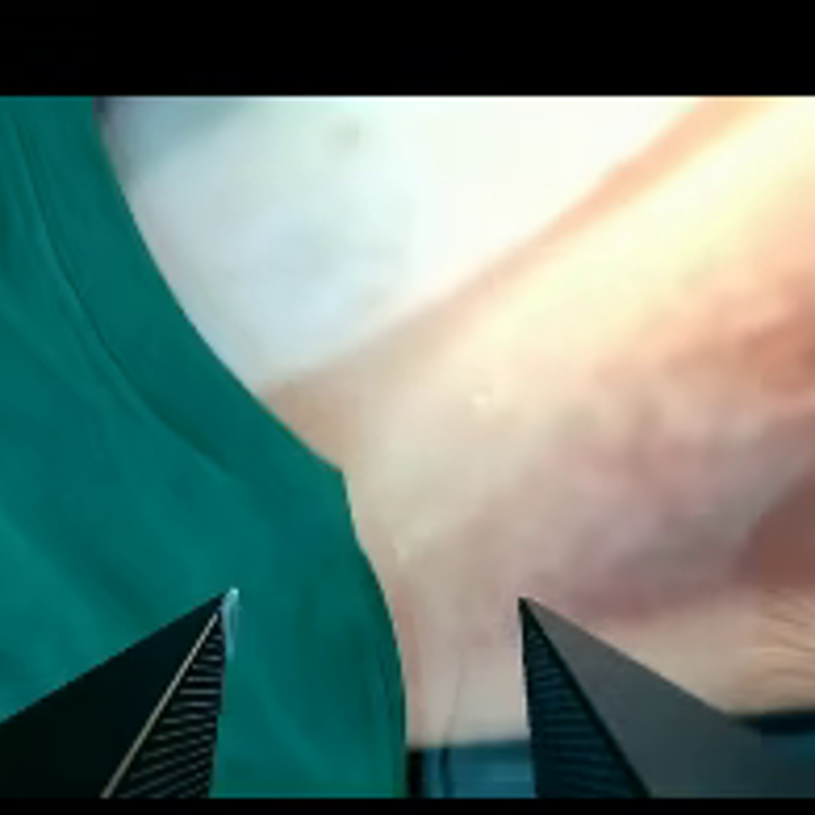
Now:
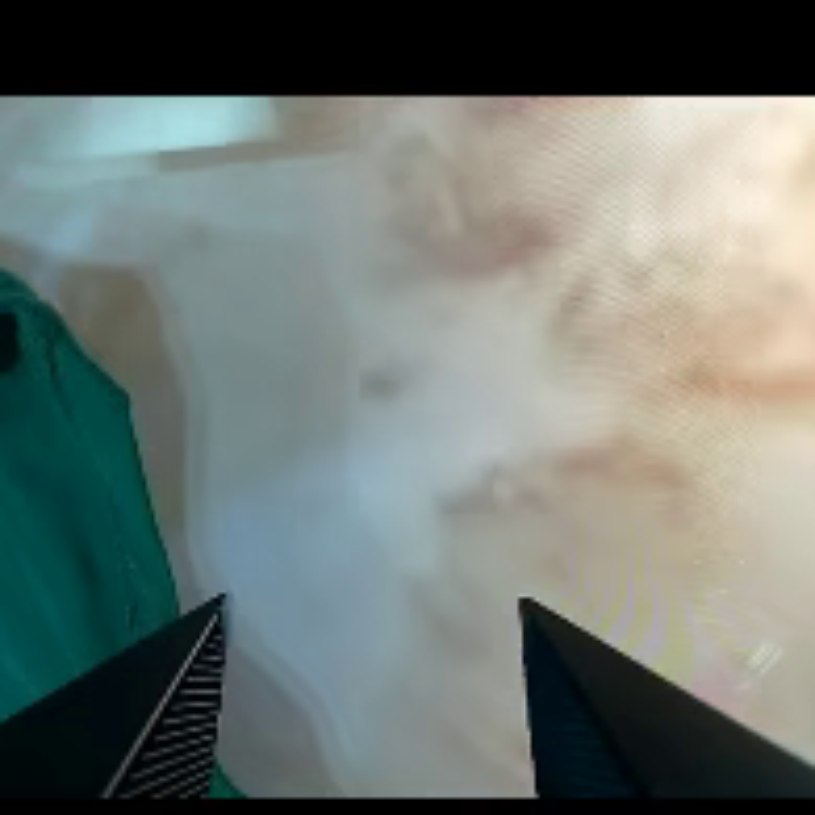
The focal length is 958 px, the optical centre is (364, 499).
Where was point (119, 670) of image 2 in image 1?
on the gripper
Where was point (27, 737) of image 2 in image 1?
on the gripper
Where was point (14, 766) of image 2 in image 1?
on the gripper
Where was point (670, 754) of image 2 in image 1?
on the gripper
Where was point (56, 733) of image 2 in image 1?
on the gripper
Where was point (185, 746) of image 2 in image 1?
on the gripper
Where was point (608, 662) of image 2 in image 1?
on the gripper
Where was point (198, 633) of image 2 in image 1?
on the gripper
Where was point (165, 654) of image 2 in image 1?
on the gripper
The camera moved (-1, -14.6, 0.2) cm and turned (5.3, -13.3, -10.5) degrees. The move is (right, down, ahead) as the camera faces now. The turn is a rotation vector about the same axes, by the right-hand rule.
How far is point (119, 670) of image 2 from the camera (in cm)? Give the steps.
Same point in image 1: it moves with the camera, so can't triangulate
Depth ~ 12.7 cm
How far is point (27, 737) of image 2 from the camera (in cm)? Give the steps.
Same point in image 1: it moves with the camera, so can't triangulate
Depth ~ 10.6 cm
